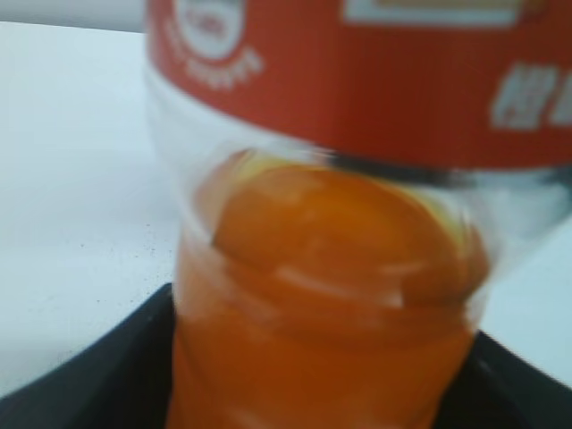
- Farther one, point x=81, y=274 or point x=41, y=209? Answer in a sentence.
- Between point x=41, y=209 and point x=81, y=274, the one that lies farther from the camera is point x=41, y=209.
- Point x=88, y=244 and point x=51, y=310: which of them is farther from the lens? Answer in a sentence.
- Of point x=88, y=244 and point x=51, y=310, the camera is farther from point x=88, y=244.
- Quick check: how far is point x=51, y=310 from point x=88, y=244? Answer in a sentence.
- Point x=51, y=310 and point x=88, y=244 sit about 35 mm from each other.
- Depth check: is point x=25, y=362 in front of point x=22, y=234 from the camera's point of view? (yes/no)
- yes
- Depth reading at point x=51, y=309? Answer in a sentence.
- In camera coordinates, point x=51, y=309 has a depth of 158 mm.
